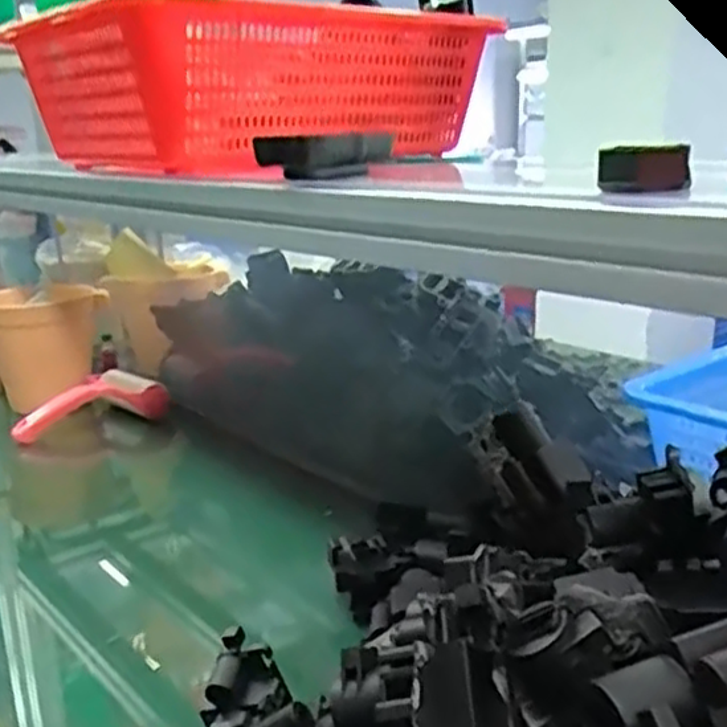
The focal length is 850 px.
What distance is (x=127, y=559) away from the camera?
1.317 metres

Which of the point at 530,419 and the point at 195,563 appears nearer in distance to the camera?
the point at 530,419

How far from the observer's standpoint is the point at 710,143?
2.592 meters

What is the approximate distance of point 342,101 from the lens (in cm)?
73.5

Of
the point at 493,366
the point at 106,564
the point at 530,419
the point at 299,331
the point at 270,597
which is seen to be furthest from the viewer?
the point at 106,564

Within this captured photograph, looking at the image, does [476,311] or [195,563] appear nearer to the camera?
[476,311]

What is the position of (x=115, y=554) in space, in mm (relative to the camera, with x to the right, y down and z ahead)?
(-381, 293, 1297)

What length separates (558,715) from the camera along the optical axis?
1.116ft

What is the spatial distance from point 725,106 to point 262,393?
2.094 metres

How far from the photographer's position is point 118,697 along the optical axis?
1351mm

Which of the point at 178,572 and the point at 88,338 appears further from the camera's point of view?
the point at 178,572

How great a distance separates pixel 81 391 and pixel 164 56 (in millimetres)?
510

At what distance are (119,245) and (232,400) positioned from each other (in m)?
0.278

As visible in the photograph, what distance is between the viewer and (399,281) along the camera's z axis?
92.0 centimetres

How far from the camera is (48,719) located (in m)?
1.353

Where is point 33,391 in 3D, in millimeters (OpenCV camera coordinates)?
(-441, 37, 1134)

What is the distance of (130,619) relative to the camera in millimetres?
1354

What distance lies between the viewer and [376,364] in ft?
2.688

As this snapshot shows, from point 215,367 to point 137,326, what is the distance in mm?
153

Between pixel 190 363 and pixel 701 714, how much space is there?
0.891 m

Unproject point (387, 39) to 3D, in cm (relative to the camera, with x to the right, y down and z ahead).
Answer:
(2.0, -27.4, 73.0)

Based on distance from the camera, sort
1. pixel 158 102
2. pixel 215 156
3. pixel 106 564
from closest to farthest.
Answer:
1. pixel 158 102
2. pixel 215 156
3. pixel 106 564

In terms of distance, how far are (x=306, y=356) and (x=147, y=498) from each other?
44.7 centimetres
